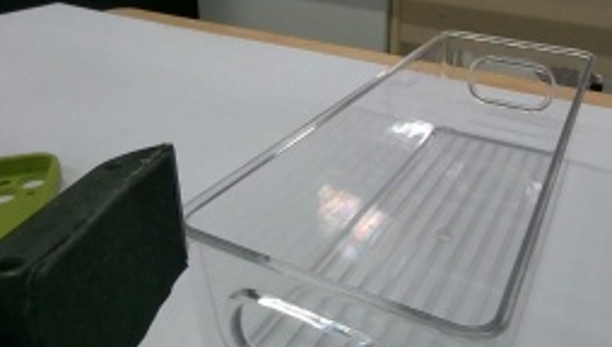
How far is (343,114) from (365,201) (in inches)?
2.64

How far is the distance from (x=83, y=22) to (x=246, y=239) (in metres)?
0.542

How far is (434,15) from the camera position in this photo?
1509 mm

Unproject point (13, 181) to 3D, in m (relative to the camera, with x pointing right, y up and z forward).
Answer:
(-0.163, -0.004, 0.322)

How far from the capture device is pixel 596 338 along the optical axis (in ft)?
0.664

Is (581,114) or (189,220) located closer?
(189,220)

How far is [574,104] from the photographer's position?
0.229 meters

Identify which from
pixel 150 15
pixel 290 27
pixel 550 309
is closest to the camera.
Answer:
pixel 550 309

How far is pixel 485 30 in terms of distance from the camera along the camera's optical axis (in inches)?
56.83

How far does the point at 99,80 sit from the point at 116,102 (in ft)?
0.189

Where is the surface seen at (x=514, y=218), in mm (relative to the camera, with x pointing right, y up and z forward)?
(114, -25, 275)

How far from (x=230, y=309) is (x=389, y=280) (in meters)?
0.094

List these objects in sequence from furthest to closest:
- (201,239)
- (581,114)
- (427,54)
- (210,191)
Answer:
(581,114), (427,54), (210,191), (201,239)

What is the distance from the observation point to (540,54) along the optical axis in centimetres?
31.1

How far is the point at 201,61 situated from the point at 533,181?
334 millimetres

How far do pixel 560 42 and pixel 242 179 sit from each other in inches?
55.64

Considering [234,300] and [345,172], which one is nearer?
[234,300]

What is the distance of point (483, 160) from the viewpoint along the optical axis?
13.08 inches

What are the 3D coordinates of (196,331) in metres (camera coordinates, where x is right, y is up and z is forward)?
(-0.042, -0.062, 0.220)

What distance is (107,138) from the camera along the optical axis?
0.370 m

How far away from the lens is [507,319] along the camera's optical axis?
4.71 inches

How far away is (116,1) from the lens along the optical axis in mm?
1665

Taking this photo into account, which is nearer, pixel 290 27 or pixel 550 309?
pixel 550 309
